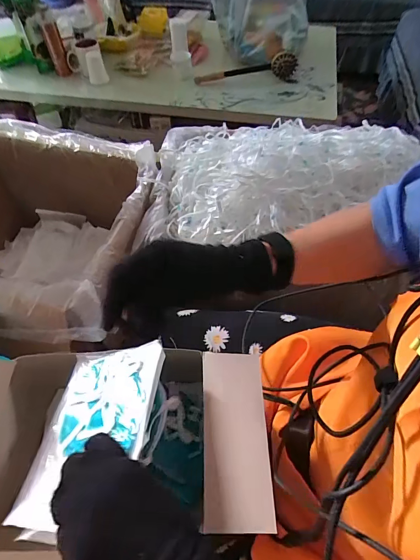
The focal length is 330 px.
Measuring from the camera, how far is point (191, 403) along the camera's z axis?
1.654 feet

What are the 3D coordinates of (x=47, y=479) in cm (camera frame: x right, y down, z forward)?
(-16.9, 20.6, 34.4)

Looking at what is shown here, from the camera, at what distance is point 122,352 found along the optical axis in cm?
41.6

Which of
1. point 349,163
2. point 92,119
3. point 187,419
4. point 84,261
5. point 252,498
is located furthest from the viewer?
point 92,119

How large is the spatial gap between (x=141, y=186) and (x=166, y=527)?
607 mm

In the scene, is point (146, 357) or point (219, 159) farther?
point (219, 159)

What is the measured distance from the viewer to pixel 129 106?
1160mm

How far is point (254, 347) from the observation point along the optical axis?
0.520 m

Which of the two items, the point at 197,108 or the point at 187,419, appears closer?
the point at 187,419

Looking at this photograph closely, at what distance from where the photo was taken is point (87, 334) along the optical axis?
0.552 metres

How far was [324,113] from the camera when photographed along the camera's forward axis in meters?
1.187

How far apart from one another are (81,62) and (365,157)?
3.335ft

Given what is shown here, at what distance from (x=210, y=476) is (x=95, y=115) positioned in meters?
1.302

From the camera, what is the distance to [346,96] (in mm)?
1898

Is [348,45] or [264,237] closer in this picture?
[264,237]

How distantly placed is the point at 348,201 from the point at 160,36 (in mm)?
1055

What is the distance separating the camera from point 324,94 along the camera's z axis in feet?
3.885

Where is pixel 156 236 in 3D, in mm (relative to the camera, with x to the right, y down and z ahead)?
(-105, -86, 659)

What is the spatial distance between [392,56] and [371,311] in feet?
6.321

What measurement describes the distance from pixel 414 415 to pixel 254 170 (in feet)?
1.534

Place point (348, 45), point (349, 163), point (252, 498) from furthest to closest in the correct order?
point (348, 45) → point (349, 163) → point (252, 498)

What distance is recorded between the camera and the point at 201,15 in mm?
1441

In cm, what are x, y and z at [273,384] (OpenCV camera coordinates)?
(9.3, 15.3, 48.8)
